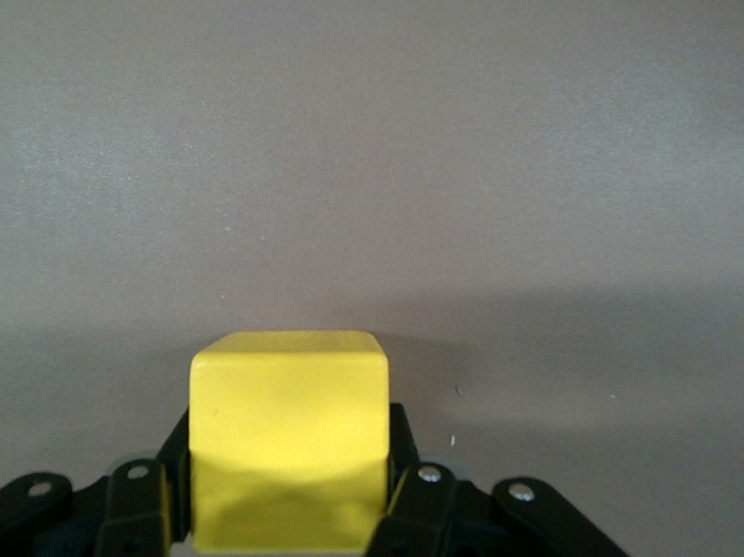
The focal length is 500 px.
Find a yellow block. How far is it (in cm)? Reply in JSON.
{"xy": [291, 420], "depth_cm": 11.7}
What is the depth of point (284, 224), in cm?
16.9
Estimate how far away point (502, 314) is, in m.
0.165
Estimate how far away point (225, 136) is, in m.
0.170
